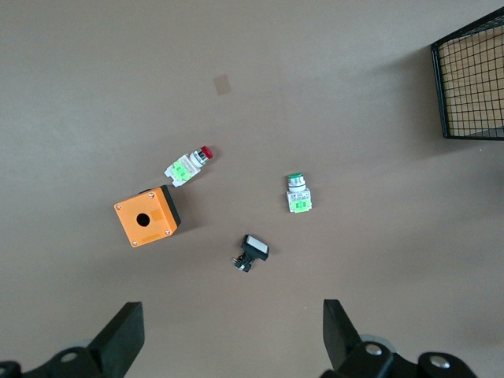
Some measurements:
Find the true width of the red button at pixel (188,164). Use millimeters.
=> 37 mm
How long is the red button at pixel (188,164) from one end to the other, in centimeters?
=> 8.2 cm
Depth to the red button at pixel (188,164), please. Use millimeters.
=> 500 mm
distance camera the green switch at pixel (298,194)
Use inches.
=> 20.1 in
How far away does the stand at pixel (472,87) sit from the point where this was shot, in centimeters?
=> 47.1 cm
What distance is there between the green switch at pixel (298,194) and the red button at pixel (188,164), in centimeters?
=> 18.9 cm
